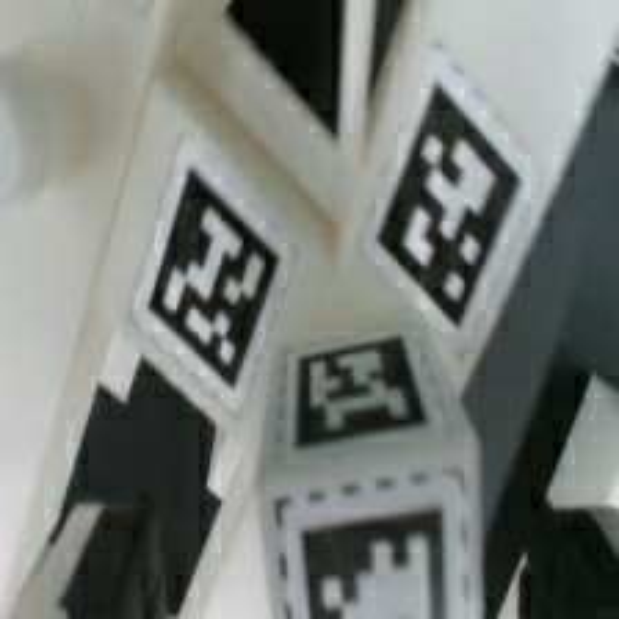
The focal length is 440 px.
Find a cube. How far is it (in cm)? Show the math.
Position in the image: (371, 482)
Edges: (263, 472), (476, 472)
Size in the image = 476 - 263 = 213 px
Actual size: about 3.1 cm
Depth = focal length * actual size / size in the image = 440 * 3.1 / 213 = 6.4 cm
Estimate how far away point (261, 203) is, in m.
0.093
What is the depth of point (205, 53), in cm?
9.7
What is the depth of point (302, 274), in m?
0.095
